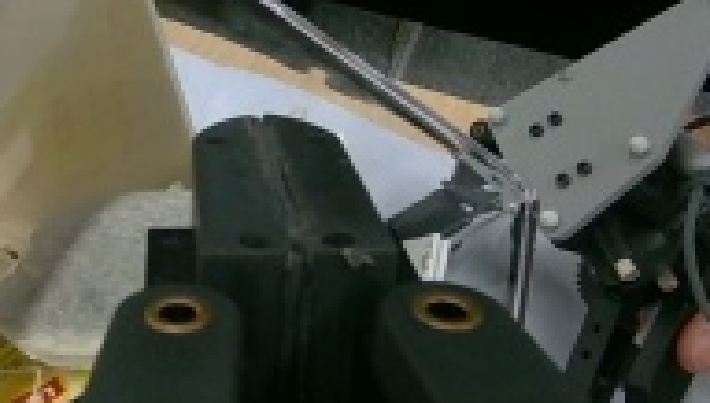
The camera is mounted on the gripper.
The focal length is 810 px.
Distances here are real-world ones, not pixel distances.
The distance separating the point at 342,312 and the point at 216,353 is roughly 2.1 centimeters.
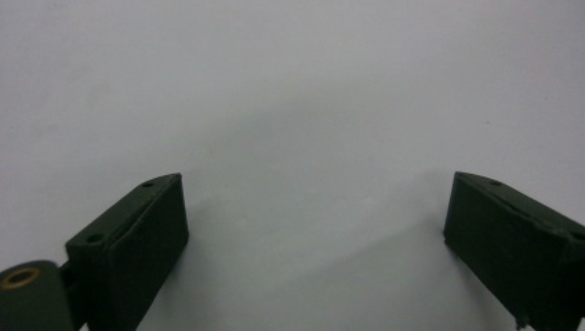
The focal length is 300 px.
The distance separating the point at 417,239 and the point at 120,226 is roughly 8.8 centimeters.
